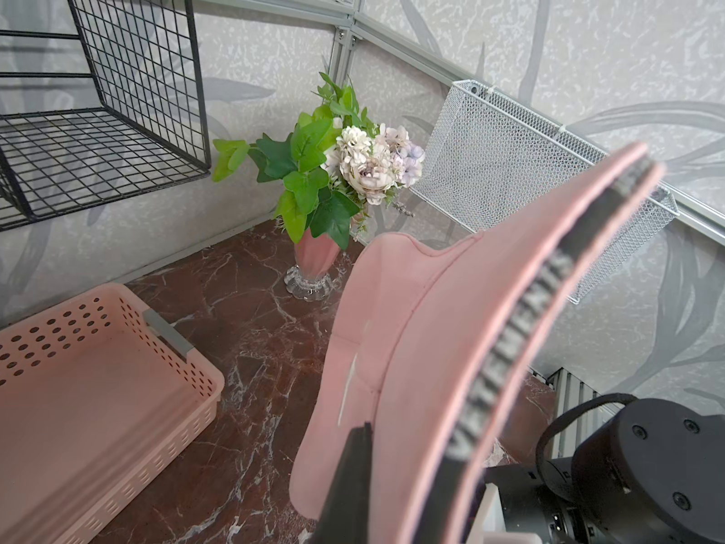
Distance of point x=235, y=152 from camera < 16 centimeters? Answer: no
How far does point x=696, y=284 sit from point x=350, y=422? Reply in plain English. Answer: Taking depth into account, point x=350, y=422 and point x=696, y=284 are 66.8 centimeters apart.
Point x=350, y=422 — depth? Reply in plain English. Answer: Looking through the camera, point x=350, y=422 is about 10.0 centimeters away.
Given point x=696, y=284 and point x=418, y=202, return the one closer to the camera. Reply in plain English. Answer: For point x=696, y=284 versus point x=418, y=202, closer to the camera is point x=696, y=284.
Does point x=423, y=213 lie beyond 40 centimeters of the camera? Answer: yes
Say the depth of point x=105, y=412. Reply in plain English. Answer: Point x=105, y=412 has a depth from the camera of 38.7 centimeters.
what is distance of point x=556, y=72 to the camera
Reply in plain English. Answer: Measured from the camera, point x=556, y=72 is 46.7 centimeters away.
